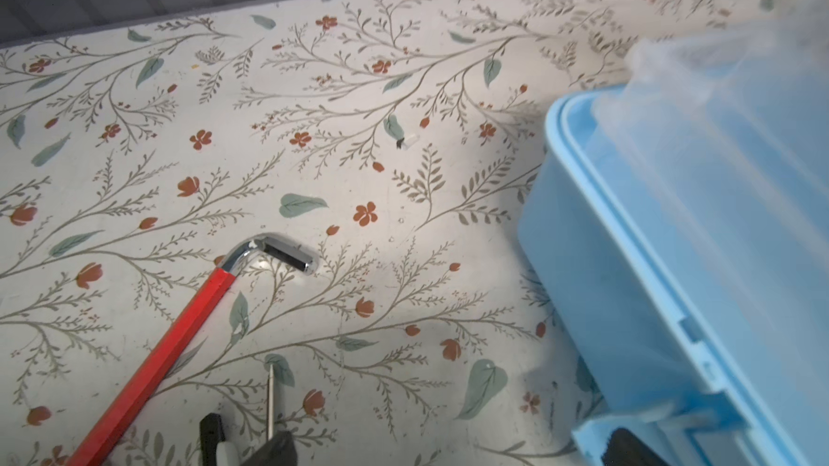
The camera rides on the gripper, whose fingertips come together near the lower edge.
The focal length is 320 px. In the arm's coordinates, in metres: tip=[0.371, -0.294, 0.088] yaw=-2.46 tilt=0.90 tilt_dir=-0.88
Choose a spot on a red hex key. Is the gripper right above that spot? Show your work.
Red hex key: at (146, 375)
Going straight down, the gripper lands at: (448, 440)
Gap right in the image: about -0.159 m
Gap up in the image: about 0.029 m
Image right, in the arm's axes = (cos(yaw), sin(yaw)) = (cos(-2.46), sin(-2.46)) = (-0.777, -0.630)
Image up, in the arm's axes = (-sin(yaw), cos(yaw)) = (0.630, -0.777)
Move = gap right * image right + gap up * image up = -0.159 * (-0.777, -0.630) + 0.029 * (0.630, -0.777) = (0.142, 0.078) m
Goal = tip + move = (0.371, -0.294) + (0.142, 0.078) = (0.513, -0.216) m
Distance to move = sqrt(0.142^2 + 0.078^2) = 0.162 m
Lined up (within 0.02 m)? 0.162 >= 0.02, so no
